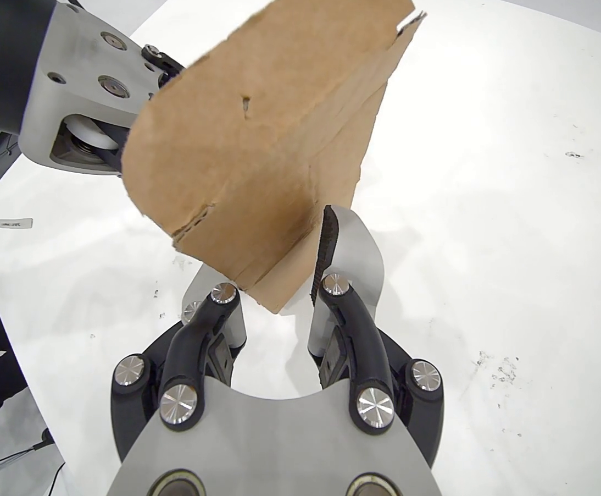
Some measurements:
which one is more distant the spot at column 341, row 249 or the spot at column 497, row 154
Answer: spot at column 497, row 154
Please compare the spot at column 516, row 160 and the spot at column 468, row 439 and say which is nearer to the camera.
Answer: spot at column 468, row 439
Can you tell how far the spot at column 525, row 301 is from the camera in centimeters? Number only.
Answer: 17.5
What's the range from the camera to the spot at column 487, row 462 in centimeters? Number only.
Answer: 15.9
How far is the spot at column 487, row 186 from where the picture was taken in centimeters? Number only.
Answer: 19.7
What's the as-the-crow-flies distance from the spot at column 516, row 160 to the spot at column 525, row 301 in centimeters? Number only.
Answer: 10.6
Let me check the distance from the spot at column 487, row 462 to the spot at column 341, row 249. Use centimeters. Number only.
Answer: 17.8
